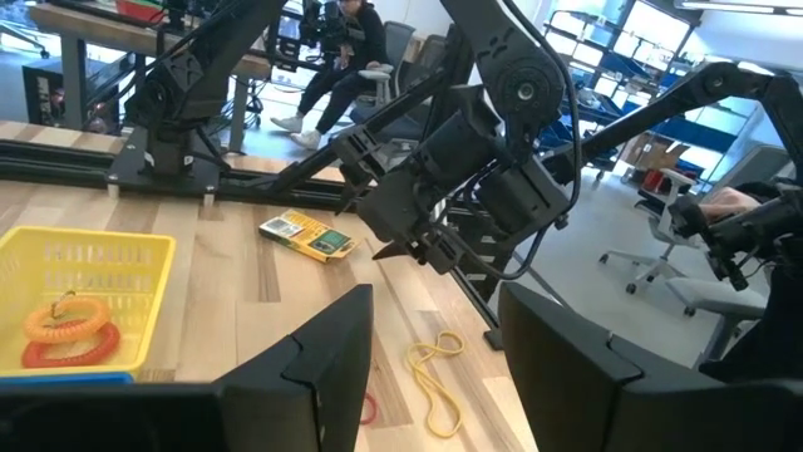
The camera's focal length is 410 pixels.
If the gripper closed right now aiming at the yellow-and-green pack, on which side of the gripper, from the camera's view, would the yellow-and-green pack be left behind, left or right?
left

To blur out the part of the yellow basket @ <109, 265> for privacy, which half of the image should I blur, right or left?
left

